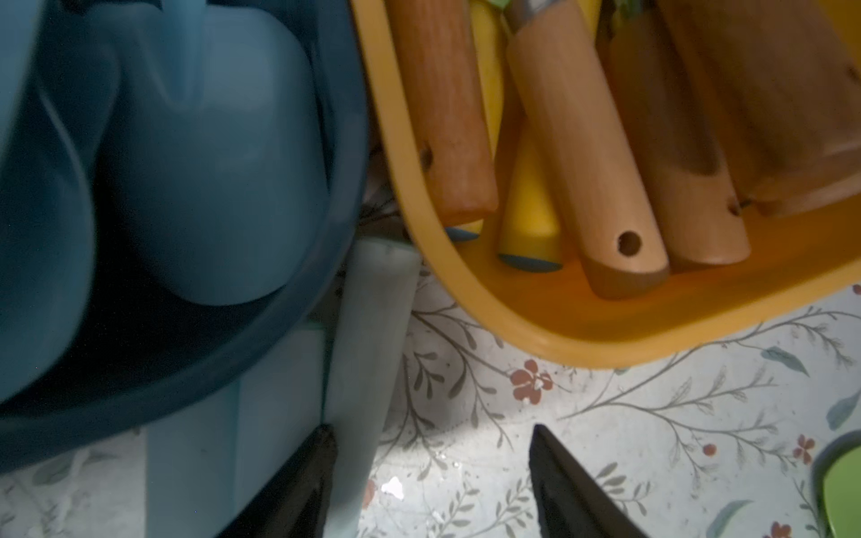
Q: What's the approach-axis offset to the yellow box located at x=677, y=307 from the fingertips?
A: 5 millimetres
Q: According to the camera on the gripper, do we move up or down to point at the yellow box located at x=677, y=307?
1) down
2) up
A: 2
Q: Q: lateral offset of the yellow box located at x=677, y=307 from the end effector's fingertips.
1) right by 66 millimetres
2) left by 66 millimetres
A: 1
